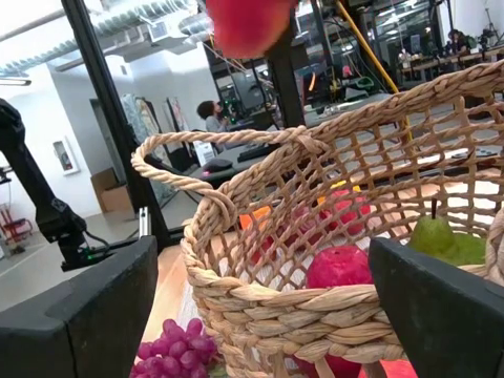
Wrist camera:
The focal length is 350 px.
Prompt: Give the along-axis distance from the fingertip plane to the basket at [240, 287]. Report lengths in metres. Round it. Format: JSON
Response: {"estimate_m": 0.03}

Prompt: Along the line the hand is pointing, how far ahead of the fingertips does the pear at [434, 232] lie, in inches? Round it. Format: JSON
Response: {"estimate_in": 8}

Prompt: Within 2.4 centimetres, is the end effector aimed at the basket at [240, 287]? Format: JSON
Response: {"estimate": false}

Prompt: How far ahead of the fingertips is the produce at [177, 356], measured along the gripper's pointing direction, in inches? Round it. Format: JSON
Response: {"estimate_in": 8}

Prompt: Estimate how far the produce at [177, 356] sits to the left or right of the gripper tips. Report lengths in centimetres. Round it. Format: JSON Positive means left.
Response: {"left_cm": 8}

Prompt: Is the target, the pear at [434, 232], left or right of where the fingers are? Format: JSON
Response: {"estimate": "right"}

